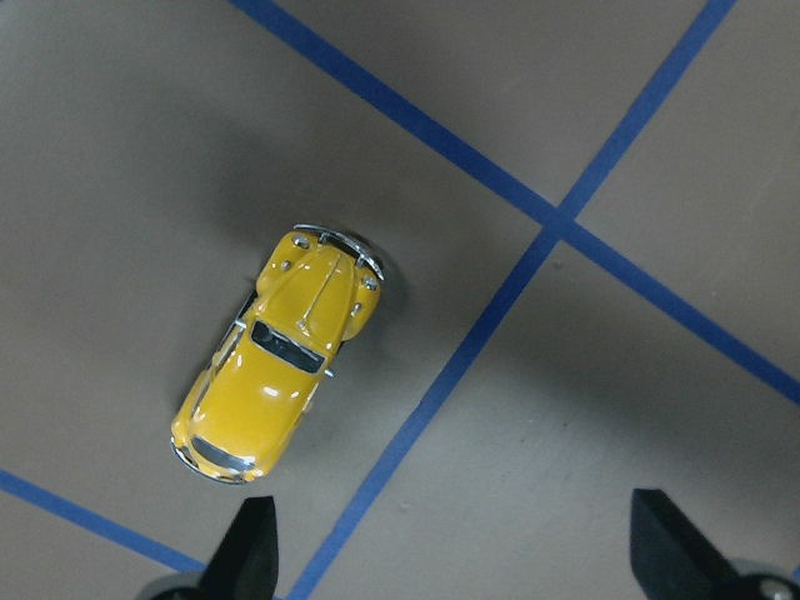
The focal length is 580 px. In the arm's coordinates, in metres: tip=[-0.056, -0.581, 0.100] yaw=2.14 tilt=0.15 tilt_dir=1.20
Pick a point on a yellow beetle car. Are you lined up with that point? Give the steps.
Yellow beetle car: at (315, 296)
Spot straight below the gripper: (409, 368)
Gap right in the picture ≈ -0.040 m
Gap up in the picture ≈ 0.042 m
Picture right, in the arm's axes = (cos(yaw), sin(yaw)) = (cos(2.14), sin(2.14)) = (-0.539, 0.842)
Picture up, in the arm's axes = (-sin(yaw), cos(yaw)) = (-0.842, -0.539)
Move = gap right * picture right + gap up * picture up = -0.040 * (-0.539, 0.842) + 0.042 * (-0.842, -0.539) = (-0.014, -0.056) m
Goal = tip + move = (-0.056, -0.581) + (-0.014, -0.056) = (-0.070, -0.637) m
Length of the move = sqrt((-0.014)^2 + (-0.056)^2) = 0.058 m
Lined up (within 0.02 m)? 0.058 >= 0.02, so no
